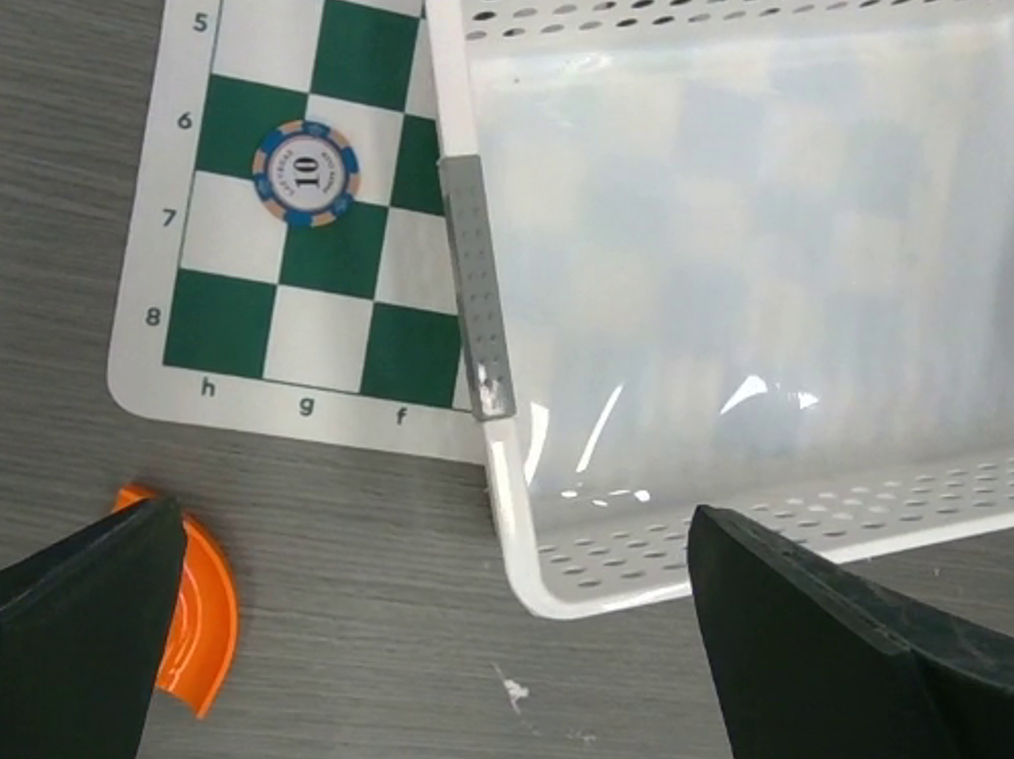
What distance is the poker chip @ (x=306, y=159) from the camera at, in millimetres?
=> 334 mm
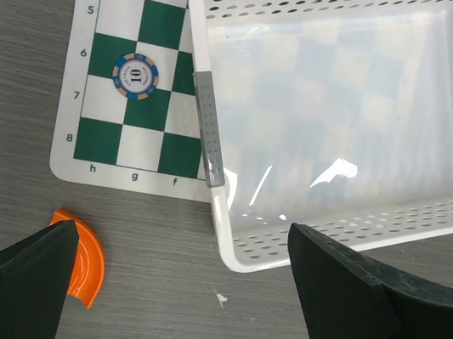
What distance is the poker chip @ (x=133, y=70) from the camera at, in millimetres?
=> 322 mm
